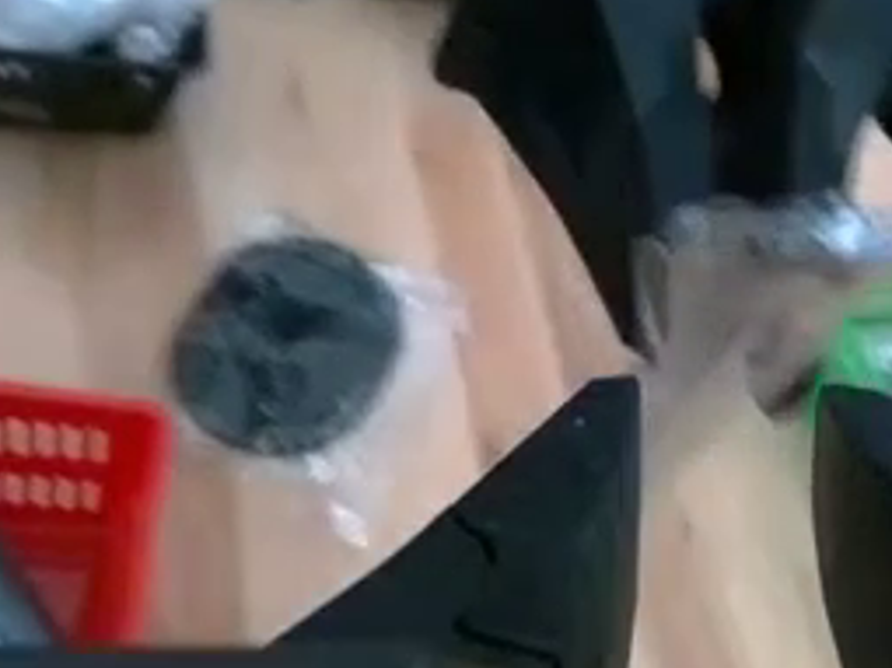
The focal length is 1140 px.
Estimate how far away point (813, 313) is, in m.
0.14
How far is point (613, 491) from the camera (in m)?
0.08
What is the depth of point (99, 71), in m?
0.41
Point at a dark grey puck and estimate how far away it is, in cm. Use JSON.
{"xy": [288, 337], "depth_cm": 41.5}
